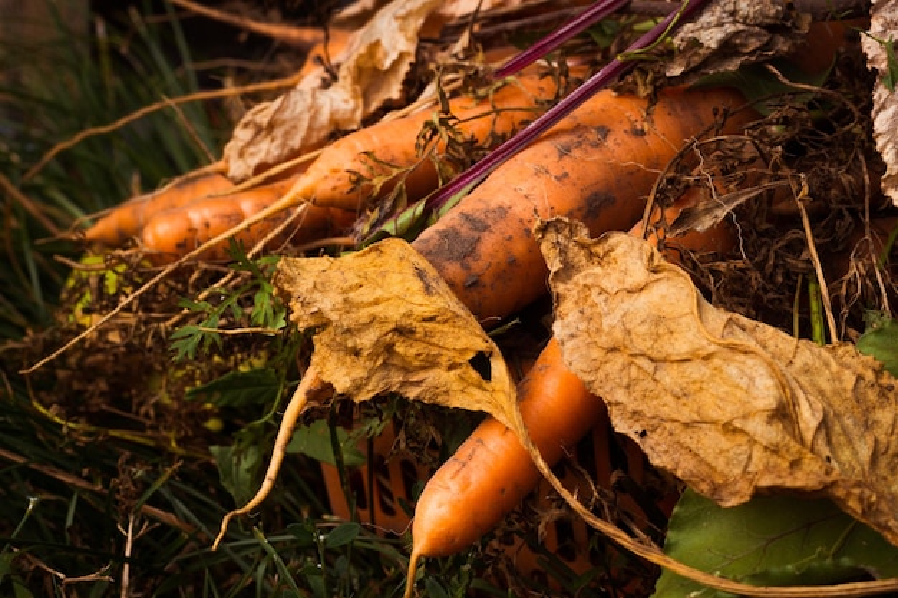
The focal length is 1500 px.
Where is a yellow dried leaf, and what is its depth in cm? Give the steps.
Location: (386, 342)
Edge pixels: (300, 327), (492, 342)
Size in the image = sqrt((492 - 300)^2 + (342 - 327)^2) = 193 px
True size ≈ 6.3 cm
Depth = focal length * true size / size in the image = 1500 * 6.3 / 193 = 49.0 cm
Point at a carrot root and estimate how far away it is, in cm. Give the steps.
Location: (280, 446)
Edge pixels: (214, 549), (317, 376)
Size in the image = sqrt((317 - 214)^2 + (549 - 376)^2) = 201 px
True size ≈ 6.8 cm
Depth = focal length * true size / size in the image = 1500 * 6.8 / 201 = 50.7 cm
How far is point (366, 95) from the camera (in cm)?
65.8
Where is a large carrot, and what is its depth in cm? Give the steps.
Location: (547, 184)
Edge pixels: (215, 541), (736, 93)
Size in the image = sqrt((736 - 215)^2 + (541 - 93)^2) = 687 px
True size ≈ 25.5 cm
Depth = focal length * true size / size in the image = 1500 * 25.5 / 687 = 55.7 cm
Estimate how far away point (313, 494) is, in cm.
65.2
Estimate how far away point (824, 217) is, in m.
0.56
